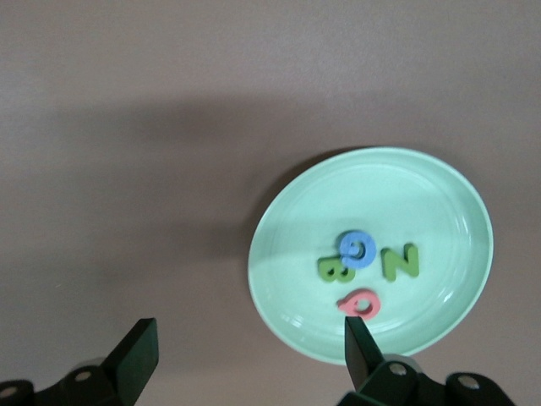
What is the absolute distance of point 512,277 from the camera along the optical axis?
30.0cm

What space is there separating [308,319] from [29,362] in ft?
0.92

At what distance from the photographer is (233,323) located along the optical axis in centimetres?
31.2

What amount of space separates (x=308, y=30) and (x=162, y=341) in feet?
0.99

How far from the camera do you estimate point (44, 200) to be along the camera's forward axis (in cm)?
27.0

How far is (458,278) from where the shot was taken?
0.930 ft

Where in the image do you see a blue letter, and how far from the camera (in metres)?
(359, 247), 0.279 metres

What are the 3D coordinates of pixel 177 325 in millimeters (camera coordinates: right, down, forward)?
(-90, 116, 312)

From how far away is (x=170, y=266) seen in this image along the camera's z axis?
291 millimetres

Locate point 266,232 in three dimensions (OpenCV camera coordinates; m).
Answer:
(-0.005, 0.022, 0.264)

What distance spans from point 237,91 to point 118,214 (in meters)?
0.14

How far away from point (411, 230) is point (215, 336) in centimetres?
20.7

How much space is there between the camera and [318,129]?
10.03 inches

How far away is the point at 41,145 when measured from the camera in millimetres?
255

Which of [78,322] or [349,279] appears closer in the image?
[349,279]

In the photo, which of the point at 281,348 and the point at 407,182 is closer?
the point at 407,182

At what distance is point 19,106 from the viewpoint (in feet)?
0.81

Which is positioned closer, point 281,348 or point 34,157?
point 34,157
